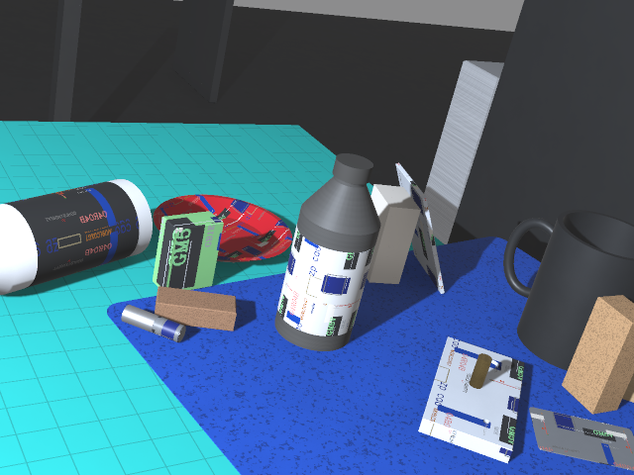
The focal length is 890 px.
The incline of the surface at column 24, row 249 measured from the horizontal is 63°.
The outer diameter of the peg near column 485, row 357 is 11 millimetres.
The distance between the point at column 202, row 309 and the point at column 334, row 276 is 110 millimetres.
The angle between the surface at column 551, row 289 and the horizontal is 90°.
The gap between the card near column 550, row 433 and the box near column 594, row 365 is 9 millimetres.
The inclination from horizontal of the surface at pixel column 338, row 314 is 90°.
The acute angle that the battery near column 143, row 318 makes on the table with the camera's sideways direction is 19°.
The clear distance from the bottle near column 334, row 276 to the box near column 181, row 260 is 66 millimetres.
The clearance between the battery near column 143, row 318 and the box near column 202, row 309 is 5 millimetres.
